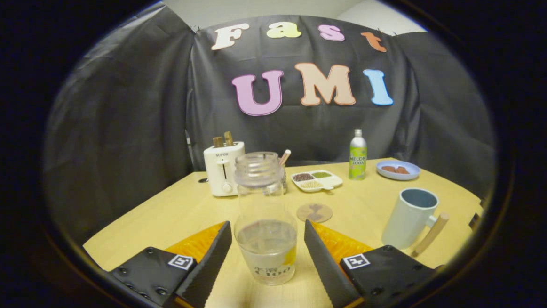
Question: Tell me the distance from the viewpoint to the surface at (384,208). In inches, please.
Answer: 11.0 in

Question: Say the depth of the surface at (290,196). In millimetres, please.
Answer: 417 mm

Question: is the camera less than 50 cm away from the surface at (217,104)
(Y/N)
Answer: N

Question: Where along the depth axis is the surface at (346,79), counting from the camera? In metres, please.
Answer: 0.745 m

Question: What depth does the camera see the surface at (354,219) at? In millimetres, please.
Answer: 267 mm

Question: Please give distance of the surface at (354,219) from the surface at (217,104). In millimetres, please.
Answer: 898 mm

